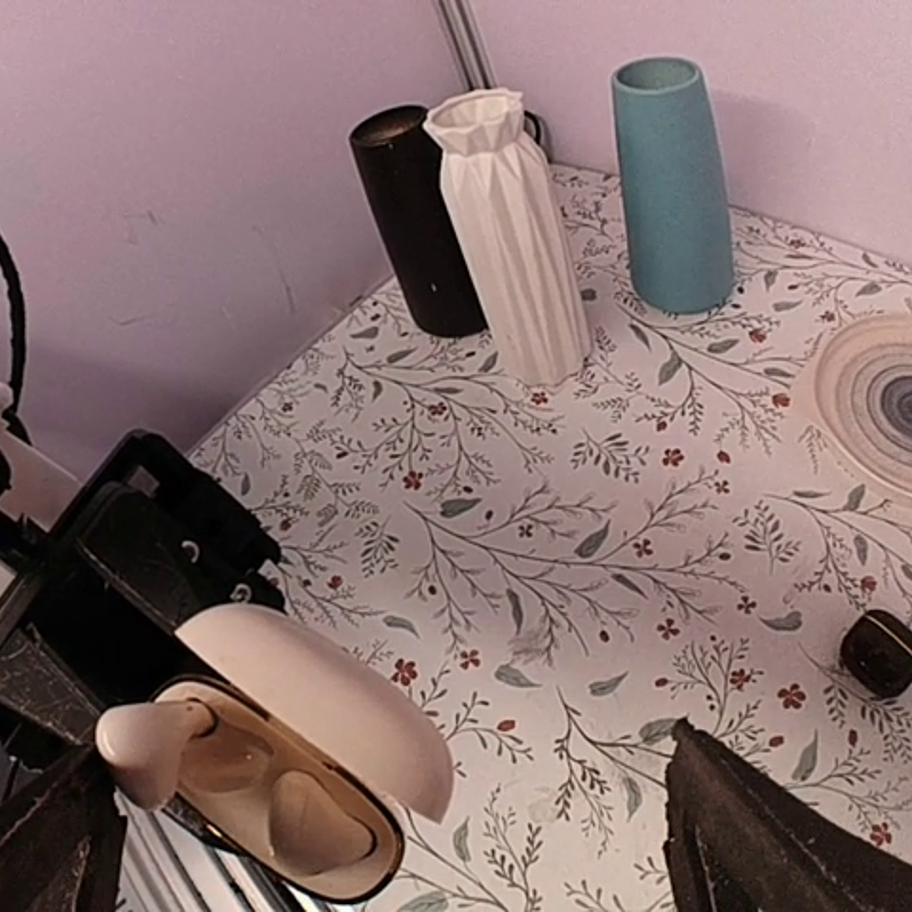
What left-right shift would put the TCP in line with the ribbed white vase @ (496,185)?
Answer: 7.6 centimetres right
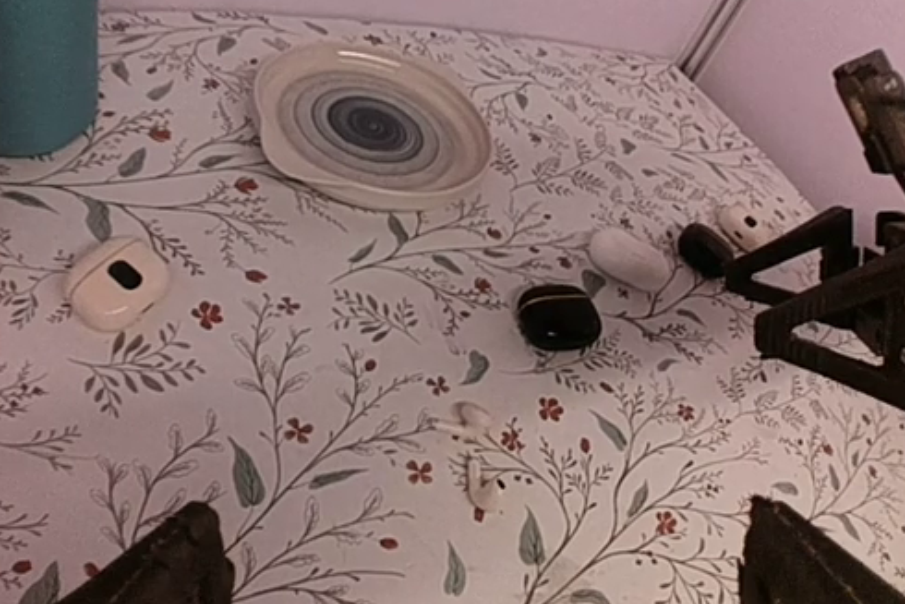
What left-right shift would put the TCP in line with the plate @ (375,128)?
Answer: 8.2 centimetres left
